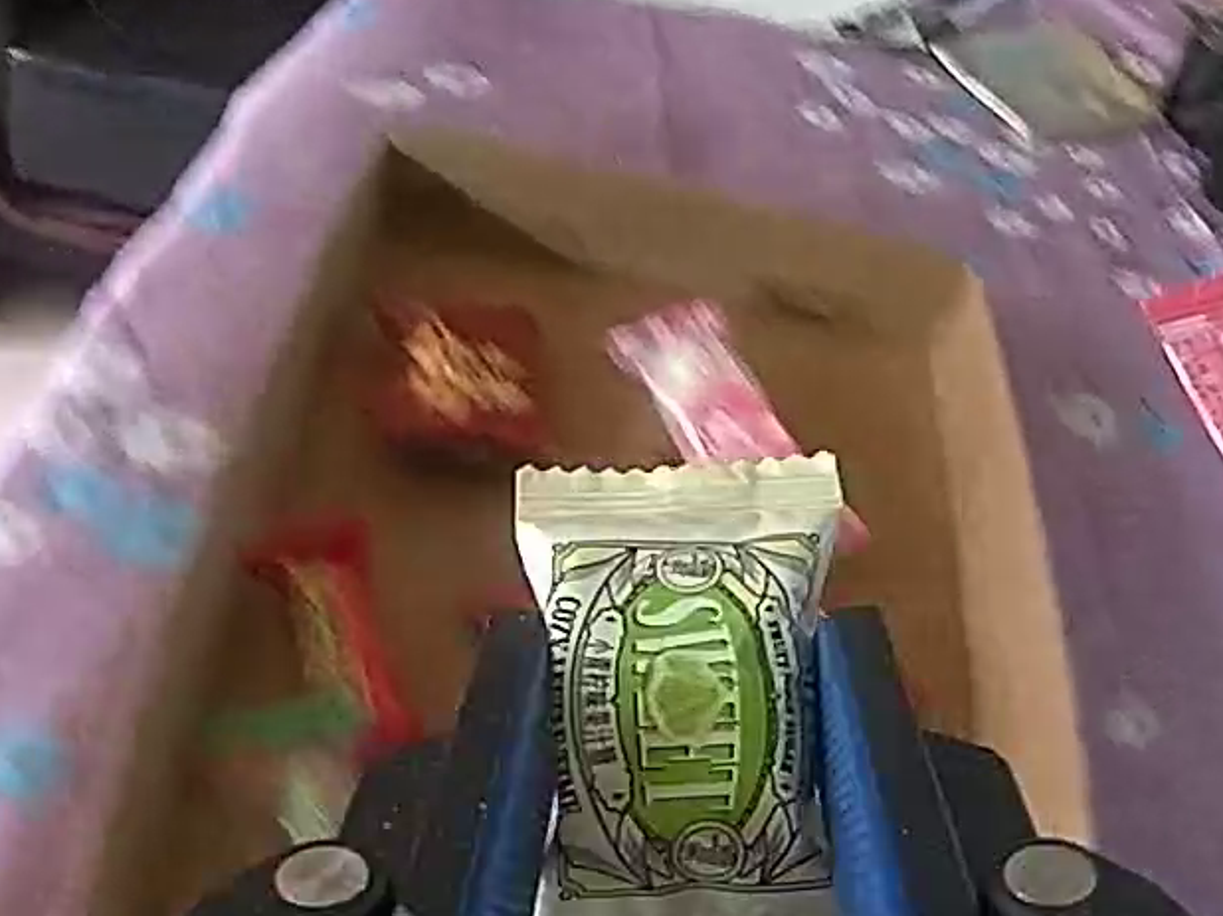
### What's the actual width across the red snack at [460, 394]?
About 1.8 in.

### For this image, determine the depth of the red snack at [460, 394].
About 13.2 in.

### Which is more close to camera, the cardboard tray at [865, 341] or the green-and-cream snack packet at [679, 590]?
The green-and-cream snack packet.

